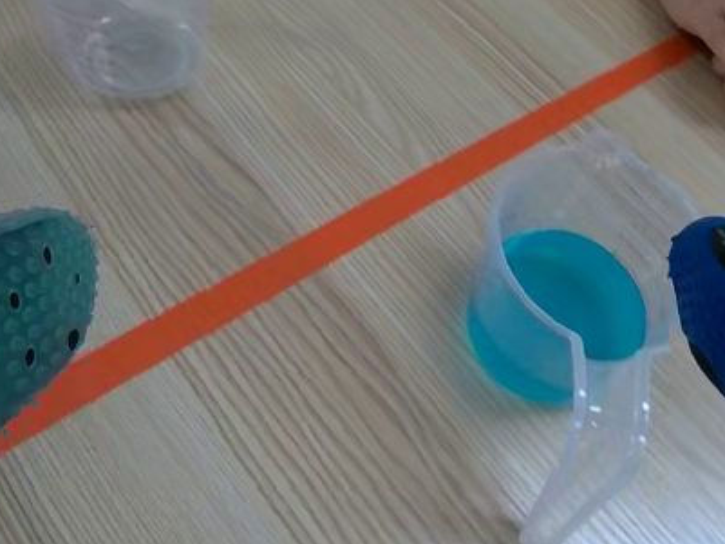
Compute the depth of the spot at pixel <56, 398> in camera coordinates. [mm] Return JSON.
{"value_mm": 300}
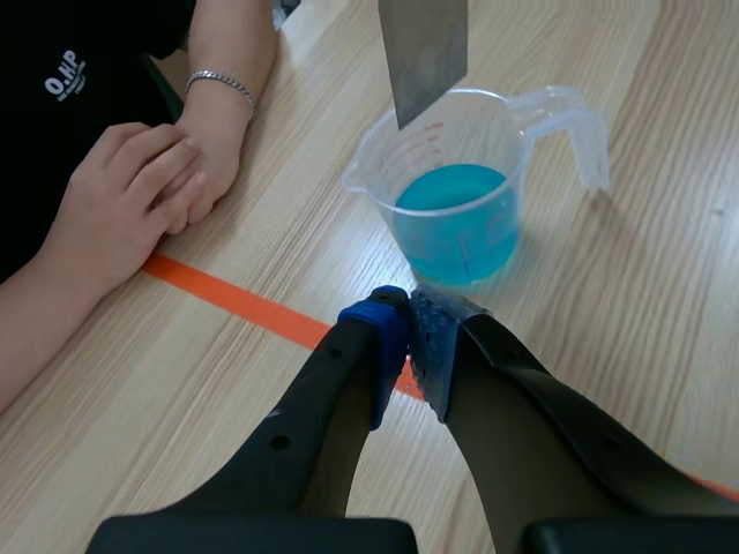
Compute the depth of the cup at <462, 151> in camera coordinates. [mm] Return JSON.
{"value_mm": 286}
